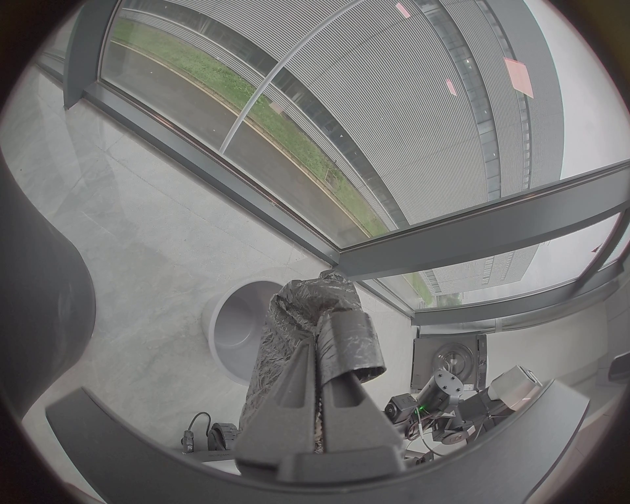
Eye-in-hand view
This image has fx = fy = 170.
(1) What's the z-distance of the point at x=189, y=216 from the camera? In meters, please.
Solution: Approx. 0.44 meters.
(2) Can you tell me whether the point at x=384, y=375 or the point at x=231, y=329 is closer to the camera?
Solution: The point at x=231, y=329.
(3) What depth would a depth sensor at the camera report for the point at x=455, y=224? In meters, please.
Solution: Approx. 0.51 meters.
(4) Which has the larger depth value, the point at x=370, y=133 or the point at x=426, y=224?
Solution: The point at x=426, y=224.
